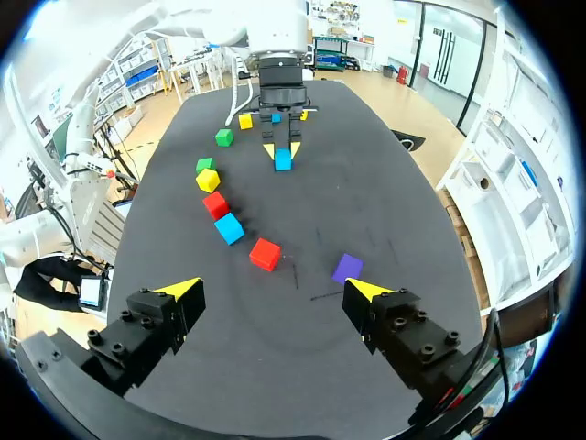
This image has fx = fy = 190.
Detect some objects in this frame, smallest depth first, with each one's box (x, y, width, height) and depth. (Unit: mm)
1. purple cube: [332, 253, 32, 31]; 230 mm
2. red cube: [250, 238, 31, 33]; 246 mm
3. red cube: [203, 192, 26, 29]; 294 mm
4. yellow cube: [196, 169, 25, 24]; 325 mm
5. green cube: [196, 158, 20, 16]; 351 mm
6. green cube: [215, 129, 18, 18]; 405 mm
7. yellow cube: [239, 114, 14, 16]; 450 mm
8. red fire extinguisher: [396, 66, 11, 19]; 2852 mm

